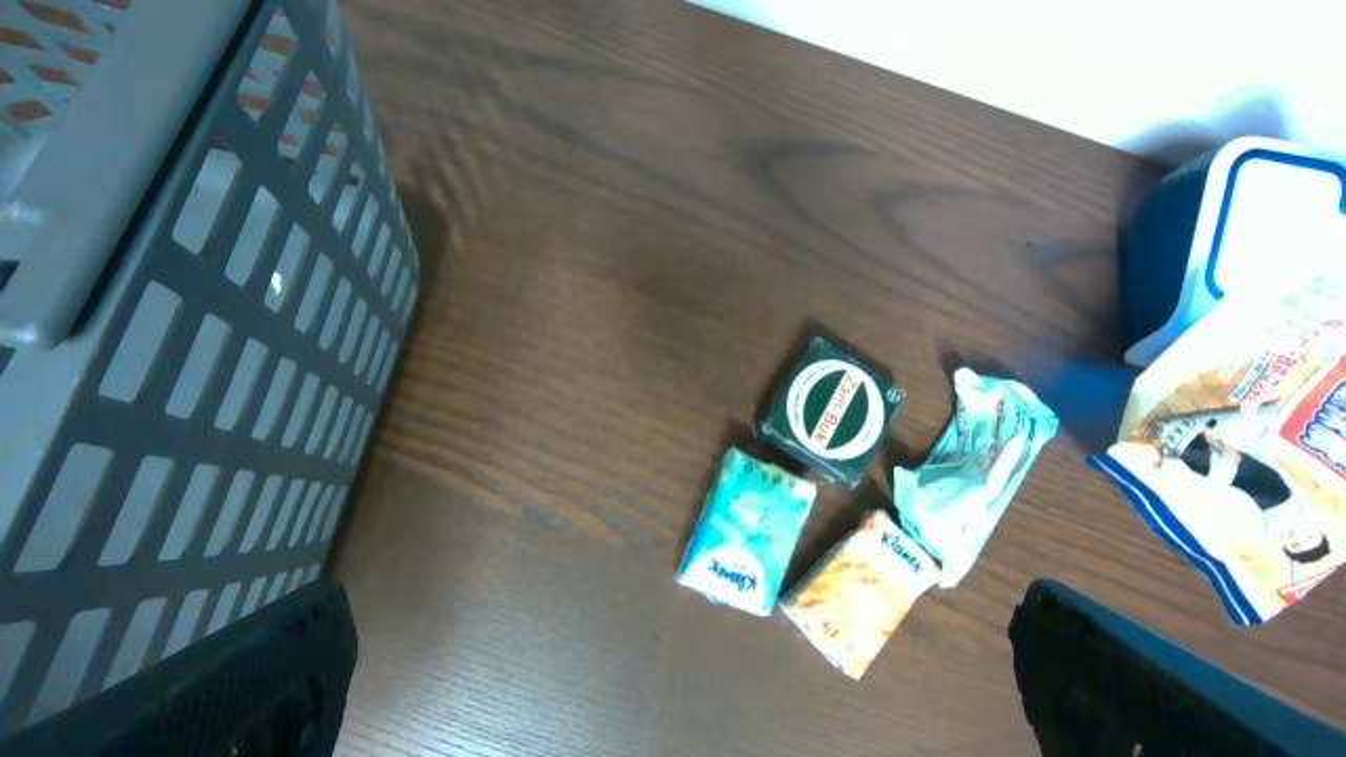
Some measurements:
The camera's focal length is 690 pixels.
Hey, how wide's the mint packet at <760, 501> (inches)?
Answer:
2.0in
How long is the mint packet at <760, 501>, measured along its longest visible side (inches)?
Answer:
3.0in
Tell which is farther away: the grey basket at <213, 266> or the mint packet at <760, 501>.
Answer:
the mint packet
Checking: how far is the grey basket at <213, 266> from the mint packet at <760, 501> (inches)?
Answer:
10.4in
